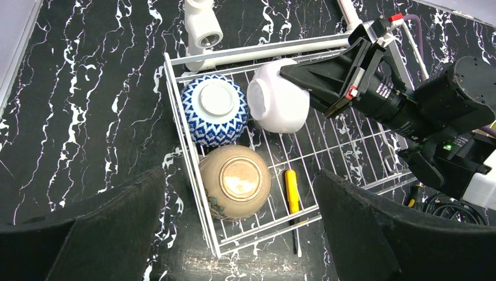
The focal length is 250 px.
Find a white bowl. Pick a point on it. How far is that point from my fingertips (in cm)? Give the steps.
Where the fingertips would meet: at (239, 173), depth ≈ 14.9 cm
White bowl: at (278, 99), depth ≈ 32.9 cm
Ahead = object depth - fingertip depth = 32.9 - 14.9 = 18.0 cm
Right of the fingertips ≈ 4.7 cm
Down from the fingertips ≈ -7.4 cm
Straight-line distance = √(ahead² + right² + down²) = √(18.0² + 4.7² + (-7.4)²) = 20.0 cm
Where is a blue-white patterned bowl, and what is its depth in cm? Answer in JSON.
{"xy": [212, 96], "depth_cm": 34.9}
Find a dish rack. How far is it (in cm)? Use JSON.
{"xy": [305, 151], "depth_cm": 48.0}
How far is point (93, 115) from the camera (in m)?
0.402
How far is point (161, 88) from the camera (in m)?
0.438
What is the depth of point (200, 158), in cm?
41.7
